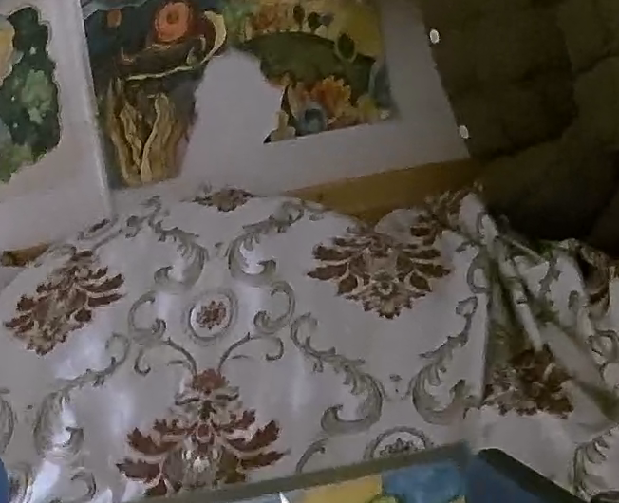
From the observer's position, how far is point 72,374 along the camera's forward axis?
742 millimetres

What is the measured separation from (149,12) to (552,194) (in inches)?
30.71

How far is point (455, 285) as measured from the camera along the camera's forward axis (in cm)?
79.6

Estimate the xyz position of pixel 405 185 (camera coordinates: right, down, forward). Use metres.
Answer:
(0.164, -0.112, 1.199)

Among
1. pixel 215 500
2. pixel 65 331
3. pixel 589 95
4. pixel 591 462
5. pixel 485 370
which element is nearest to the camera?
pixel 591 462

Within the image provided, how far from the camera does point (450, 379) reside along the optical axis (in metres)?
0.679

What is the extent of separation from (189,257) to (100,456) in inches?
11.47

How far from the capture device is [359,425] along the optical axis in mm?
656

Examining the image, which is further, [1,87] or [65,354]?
[1,87]

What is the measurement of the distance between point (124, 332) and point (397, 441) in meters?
0.343

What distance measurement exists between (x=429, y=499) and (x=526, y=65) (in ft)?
1.813

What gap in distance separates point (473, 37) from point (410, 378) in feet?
1.535

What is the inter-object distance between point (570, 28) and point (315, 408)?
49.9 centimetres

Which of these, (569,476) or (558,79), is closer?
(569,476)

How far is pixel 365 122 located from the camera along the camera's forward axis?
125.5 cm

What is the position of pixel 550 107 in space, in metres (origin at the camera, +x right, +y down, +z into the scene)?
(0.300, -0.178, 0.834)

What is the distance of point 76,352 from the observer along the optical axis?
2.512ft

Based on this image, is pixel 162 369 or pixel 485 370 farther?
pixel 162 369

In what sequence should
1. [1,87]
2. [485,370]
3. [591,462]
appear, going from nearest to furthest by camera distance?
1. [591,462]
2. [485,370]
3. [1,87]

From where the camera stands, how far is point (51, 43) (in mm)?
1216

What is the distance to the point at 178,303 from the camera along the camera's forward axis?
32.20 inches

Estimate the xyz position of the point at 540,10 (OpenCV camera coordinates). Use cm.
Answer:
(28.0, -28.7, 78.5)

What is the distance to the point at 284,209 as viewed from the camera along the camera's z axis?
3.126ft
